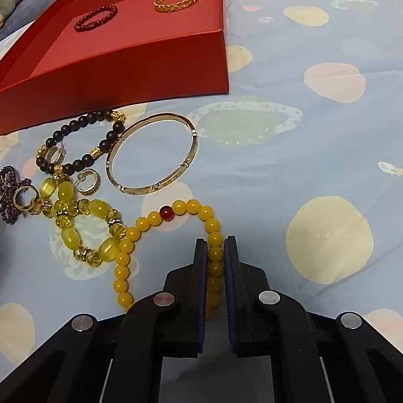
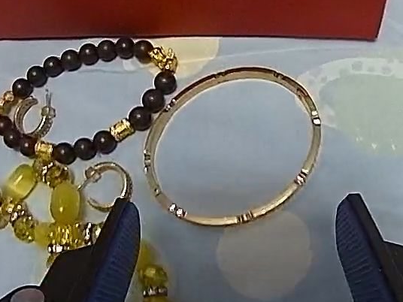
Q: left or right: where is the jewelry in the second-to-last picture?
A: left
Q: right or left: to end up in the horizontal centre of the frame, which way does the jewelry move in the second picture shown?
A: left
